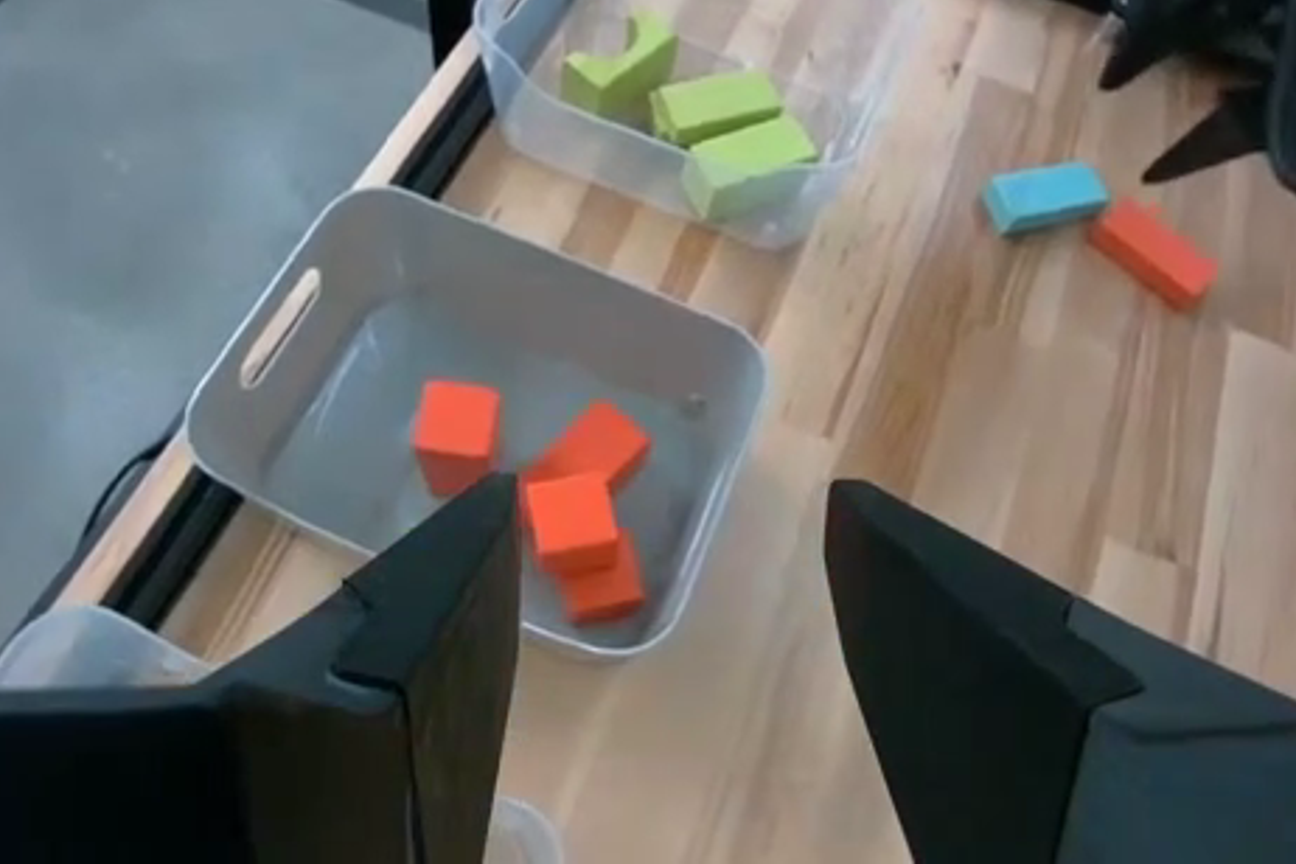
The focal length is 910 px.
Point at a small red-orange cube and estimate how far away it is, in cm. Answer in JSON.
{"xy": [458, 405], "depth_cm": 35.6}
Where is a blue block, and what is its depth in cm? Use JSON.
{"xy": [1050, 194], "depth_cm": 48.4}
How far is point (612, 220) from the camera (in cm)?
47.2
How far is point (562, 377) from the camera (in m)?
0.43
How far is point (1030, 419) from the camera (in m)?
0.44
